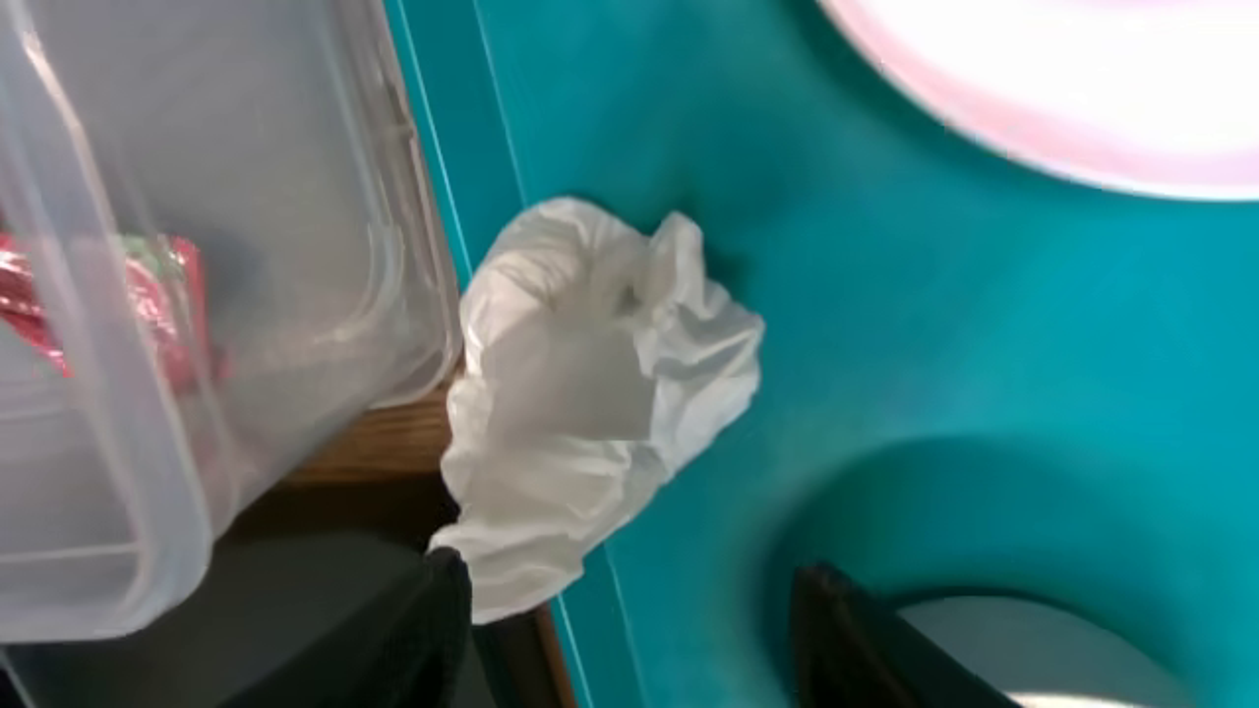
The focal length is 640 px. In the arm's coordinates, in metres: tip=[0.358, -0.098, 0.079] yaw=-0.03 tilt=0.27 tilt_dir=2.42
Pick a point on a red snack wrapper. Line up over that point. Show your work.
Red snack wrapper: at (146, 264)
Spot straight below the gripper: (674, 446)
Offset right in the picture ≈ -0.144 m
Offset up in the picture ≈ 0.034 m
Picture right, in the arm's axes = (cos(yaw), sin(yaw)) = (cos(-0.03), sin(-0.03)) = (1.000, -0.030)
Picture up, in the arm's axes = (-sin(yaw), cos(yaw)) = (0.030, 1.000)
Move = offset right × picture right + offset up × picture up = -0.144 × (1.000, -0.030) + 0.034 × (0.030, 1.000) = (-0.143, 0.038) m
Goal = tip + move = (0.358, -0.098) + (-0.143, 0.038) = (0.215, -0.060) m
Distance to move = √((-0.143)² + 0.038²) = 0.148 m
Lined up before moving (within 0.02 m)? 0.148 ≥ 0.02, so no
